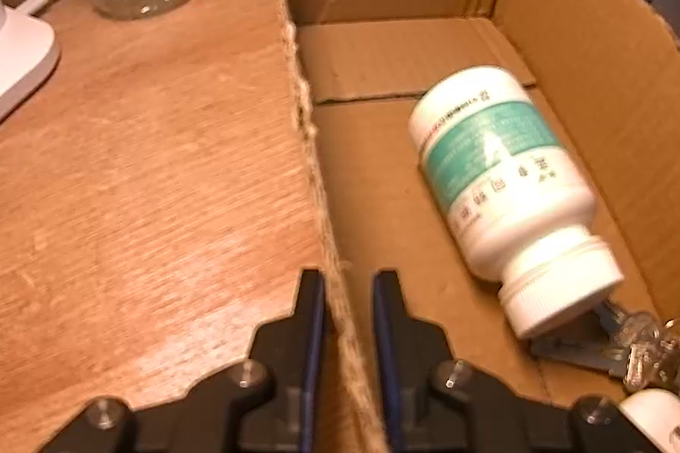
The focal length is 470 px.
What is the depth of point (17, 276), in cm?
12.4
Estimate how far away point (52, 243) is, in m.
0.134
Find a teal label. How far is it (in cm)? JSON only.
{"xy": [503, 129], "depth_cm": 12.2}
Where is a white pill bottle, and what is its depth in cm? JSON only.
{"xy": [516, 204], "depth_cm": 11.2}
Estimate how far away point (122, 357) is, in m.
0.115
